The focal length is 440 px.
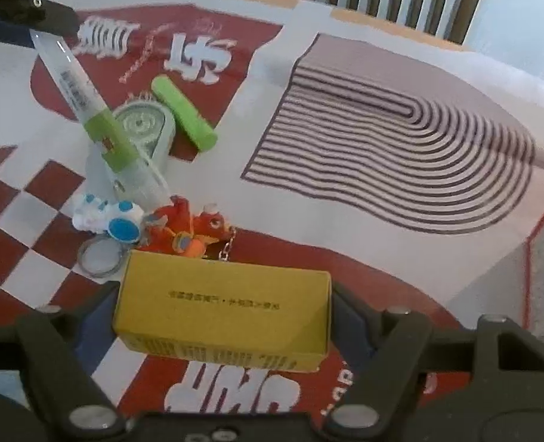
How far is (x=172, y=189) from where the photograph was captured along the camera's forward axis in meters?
0.292

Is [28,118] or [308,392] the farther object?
[28,118]

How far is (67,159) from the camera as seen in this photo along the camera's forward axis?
295 mm

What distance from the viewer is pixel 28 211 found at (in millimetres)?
264

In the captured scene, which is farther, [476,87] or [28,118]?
[476,87]

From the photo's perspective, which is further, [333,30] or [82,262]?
[333,30]

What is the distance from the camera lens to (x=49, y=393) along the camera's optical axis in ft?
0.196

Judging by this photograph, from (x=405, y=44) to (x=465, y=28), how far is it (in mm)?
702

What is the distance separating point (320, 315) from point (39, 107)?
317 millimetres

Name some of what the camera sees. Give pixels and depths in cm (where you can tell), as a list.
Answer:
- green label (104, 119)
- printed red-and-white tablecloth (385, 65): 39.0 cm
- yellow cardboard box (223, 313): 11.9 cm
- toy keychains (146, 226): 24.8 cm

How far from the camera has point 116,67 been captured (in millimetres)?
364

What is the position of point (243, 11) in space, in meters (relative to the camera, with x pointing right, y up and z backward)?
(-0.027, 0.226, -0.443)

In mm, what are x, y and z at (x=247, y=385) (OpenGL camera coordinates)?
(-11, -83, -215)

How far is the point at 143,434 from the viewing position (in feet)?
0.179

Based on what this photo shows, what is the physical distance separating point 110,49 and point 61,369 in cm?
38.4

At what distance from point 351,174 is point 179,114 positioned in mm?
134

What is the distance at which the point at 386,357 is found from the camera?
79mm

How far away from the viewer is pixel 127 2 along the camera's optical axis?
0.443m
